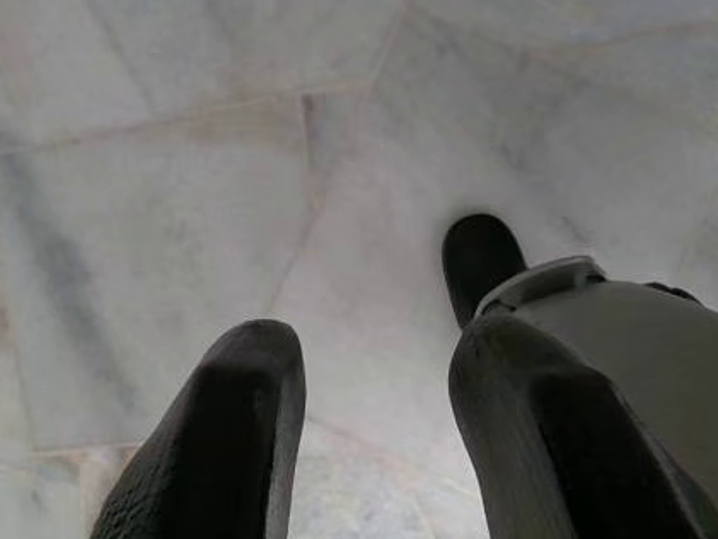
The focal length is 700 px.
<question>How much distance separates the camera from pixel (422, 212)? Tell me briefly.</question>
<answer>Approximately 64.5 cm.</answer>
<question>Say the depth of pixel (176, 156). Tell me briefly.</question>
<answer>66.7 cm, roughly.</answer>
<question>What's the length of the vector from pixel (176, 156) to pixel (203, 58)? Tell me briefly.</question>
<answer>Somewhere around 9.5 cm.</answer>
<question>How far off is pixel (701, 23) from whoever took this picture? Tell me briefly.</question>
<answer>About 61.3 cm.</answer>
